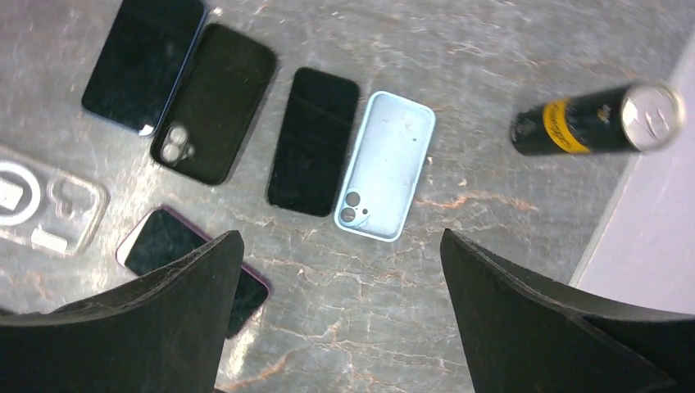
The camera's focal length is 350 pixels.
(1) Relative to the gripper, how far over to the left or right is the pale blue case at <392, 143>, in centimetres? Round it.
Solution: 5 centimetres right
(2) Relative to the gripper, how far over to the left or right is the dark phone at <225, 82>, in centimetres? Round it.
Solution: 12 centimetres left
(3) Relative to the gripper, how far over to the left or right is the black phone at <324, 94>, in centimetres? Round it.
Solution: 2 centimetres left
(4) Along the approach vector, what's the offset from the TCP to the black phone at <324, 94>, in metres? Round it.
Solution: 0.23 metres
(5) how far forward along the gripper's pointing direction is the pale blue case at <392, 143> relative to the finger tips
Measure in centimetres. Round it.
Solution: 21 centimetres
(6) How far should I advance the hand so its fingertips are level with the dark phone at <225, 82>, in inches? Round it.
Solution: 9 inches
